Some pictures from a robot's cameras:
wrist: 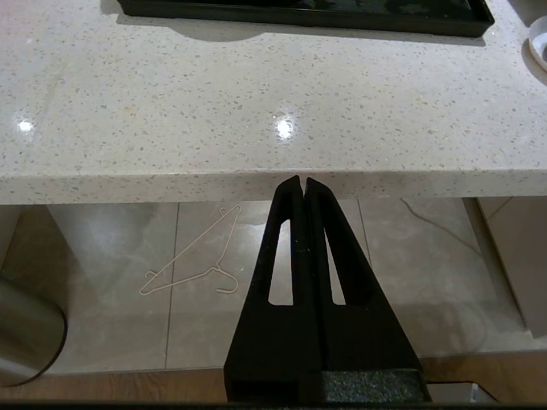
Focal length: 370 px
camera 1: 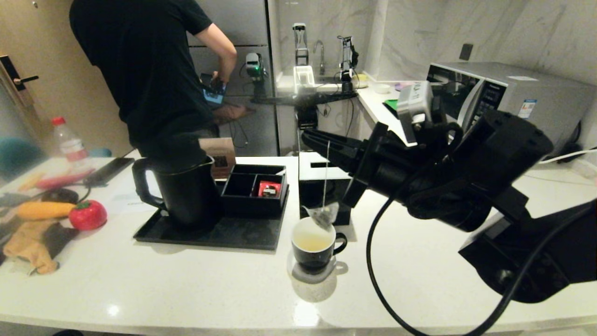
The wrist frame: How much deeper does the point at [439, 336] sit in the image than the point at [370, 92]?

About 78.9 cm

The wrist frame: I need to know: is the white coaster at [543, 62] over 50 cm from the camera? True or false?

False

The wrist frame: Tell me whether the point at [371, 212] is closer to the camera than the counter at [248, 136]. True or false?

False

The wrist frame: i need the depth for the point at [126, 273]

About 115.2 cm

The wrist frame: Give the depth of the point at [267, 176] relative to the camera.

About 28.8 cm

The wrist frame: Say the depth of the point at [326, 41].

About 35.3 cm

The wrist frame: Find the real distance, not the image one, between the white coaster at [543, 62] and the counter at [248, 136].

About 28.3 cm

